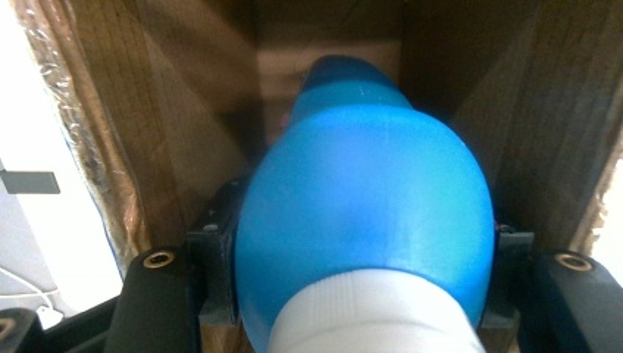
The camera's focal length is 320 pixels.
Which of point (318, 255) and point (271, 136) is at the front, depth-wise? point (318, 255)
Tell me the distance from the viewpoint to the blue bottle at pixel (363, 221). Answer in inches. approximately 2.3 inches
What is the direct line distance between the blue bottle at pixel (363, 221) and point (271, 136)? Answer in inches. approximately 6.8 inches
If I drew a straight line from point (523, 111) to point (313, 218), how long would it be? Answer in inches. approximately 2.4 inches
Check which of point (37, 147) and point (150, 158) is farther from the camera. point (37, 147)
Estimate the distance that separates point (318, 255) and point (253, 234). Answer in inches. approximately 0.6 inches
